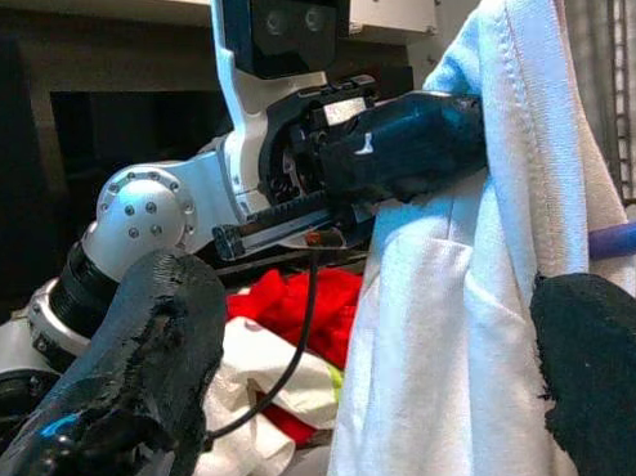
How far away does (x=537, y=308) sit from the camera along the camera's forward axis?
0.094 metres

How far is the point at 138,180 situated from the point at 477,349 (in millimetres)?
204

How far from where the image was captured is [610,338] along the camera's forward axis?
7.3 centimetres

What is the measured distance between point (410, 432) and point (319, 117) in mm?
126

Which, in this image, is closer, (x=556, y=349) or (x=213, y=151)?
(x=556, y=349)

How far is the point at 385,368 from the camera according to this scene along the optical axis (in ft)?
0.522

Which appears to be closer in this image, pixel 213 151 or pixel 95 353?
pixel 95 353

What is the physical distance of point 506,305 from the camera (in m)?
0.132

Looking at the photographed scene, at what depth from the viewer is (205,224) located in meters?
0.278

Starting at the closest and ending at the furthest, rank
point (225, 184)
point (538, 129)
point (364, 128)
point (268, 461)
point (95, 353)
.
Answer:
point (95, 353) < point (538, 129) < point (364, 128) < point (225, 184) < point (268, 461)

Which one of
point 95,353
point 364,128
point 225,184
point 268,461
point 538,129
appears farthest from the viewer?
point 268,461

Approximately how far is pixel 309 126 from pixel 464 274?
0.098 m

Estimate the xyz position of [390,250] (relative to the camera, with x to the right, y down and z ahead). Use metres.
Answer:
(0.025, 0.004, 0.174)

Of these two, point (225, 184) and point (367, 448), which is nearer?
point (367, 448)

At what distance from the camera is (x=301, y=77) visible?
0.235 metres

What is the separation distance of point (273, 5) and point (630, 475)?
0.650ft

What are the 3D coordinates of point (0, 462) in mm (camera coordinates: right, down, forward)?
(-36, 25, 59)

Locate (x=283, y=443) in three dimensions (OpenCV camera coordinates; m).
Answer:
(-0.033, 0.199, 0.499)

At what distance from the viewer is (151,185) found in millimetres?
272

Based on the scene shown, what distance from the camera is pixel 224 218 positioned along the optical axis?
27.0cm

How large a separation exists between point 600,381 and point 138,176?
25.0cm

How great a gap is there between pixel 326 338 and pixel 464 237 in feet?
1.494

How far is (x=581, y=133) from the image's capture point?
0.131 metres
